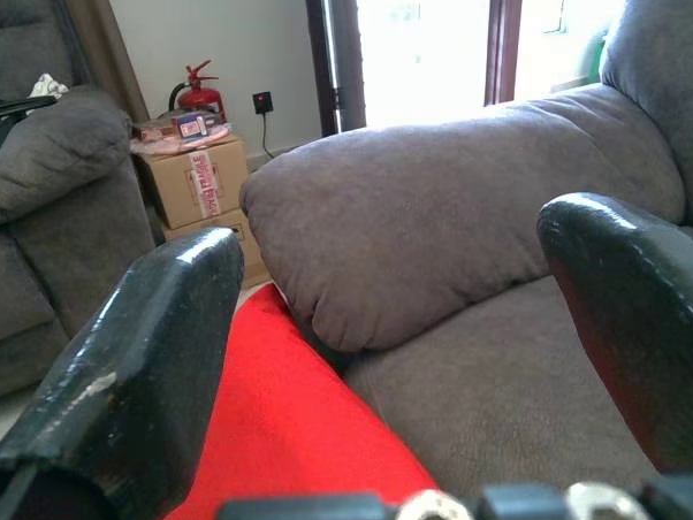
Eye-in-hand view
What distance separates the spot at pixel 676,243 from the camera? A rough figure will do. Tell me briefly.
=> Around 70 mm.
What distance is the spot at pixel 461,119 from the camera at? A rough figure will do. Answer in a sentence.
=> The camera is 587 mm from the spot at pixel 461,119.
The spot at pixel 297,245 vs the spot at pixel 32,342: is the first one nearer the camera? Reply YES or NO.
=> YES
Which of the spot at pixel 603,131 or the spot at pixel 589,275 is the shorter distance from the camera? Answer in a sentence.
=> The closer one is the spot at pixel 589,275.
